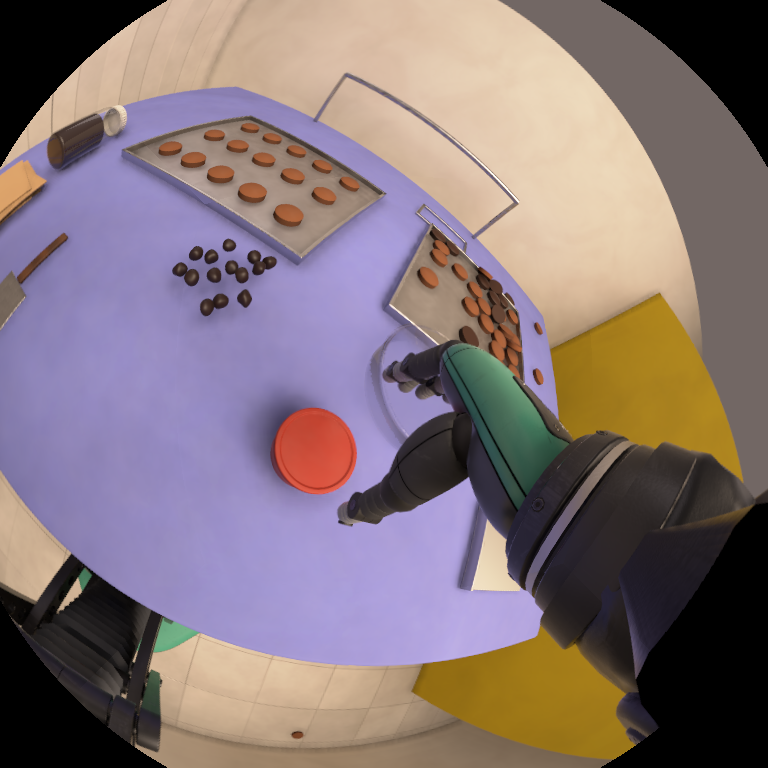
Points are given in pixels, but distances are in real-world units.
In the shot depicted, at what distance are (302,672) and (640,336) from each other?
234.7cm

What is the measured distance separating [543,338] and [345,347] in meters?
1.062

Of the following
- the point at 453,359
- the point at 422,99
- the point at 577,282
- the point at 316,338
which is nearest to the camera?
the point at 453,359

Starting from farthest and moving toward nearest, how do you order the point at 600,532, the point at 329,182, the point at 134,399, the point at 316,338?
the point at 329,182
the point at 316,338
the point at 134,399
the point at 600,532

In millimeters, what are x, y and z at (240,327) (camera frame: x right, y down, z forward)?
(-193, -76, 317)

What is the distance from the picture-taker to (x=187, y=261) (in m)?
0.291

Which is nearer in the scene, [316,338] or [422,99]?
[316,338]

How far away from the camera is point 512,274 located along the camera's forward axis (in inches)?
51.28

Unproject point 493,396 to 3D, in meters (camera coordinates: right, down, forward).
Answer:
(0.040, 0.005, 0.092)

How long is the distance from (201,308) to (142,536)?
26.2 centimetres

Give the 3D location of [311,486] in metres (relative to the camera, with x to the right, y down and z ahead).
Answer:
(-0.074, 0.105, 0.252)

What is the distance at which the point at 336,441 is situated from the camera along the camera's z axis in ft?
0.940

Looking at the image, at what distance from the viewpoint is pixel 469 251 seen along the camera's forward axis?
2.975 ft

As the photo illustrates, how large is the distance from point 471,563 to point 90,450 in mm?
581

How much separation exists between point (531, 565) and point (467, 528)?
1.452 feet

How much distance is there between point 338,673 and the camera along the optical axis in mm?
664

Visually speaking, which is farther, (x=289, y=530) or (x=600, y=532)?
(x=289, y=530)

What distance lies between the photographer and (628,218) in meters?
0.742

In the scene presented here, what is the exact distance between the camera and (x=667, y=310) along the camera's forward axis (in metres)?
0.836

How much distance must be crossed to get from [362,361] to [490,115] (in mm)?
1287

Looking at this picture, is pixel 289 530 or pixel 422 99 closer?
pixel 289 530

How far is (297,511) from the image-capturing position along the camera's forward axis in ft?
0.919

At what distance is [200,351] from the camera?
0.275 meters
